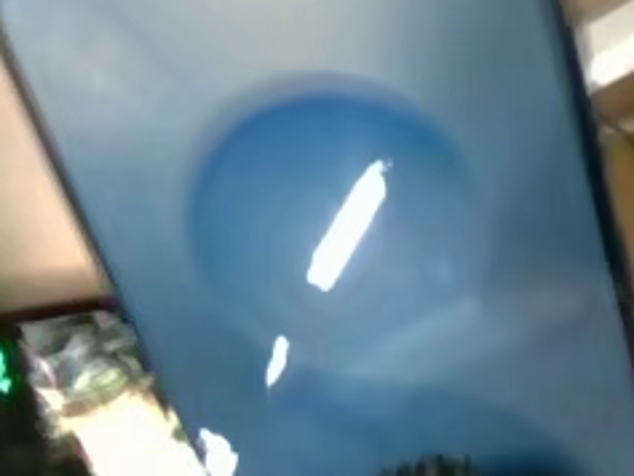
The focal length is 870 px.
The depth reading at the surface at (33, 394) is 21.5 in.
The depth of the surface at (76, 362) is 22.9 in.
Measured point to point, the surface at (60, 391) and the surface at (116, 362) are 2.0 in apart.
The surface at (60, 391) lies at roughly 22.3 in from the camera.
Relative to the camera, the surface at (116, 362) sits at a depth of 23.9 in.
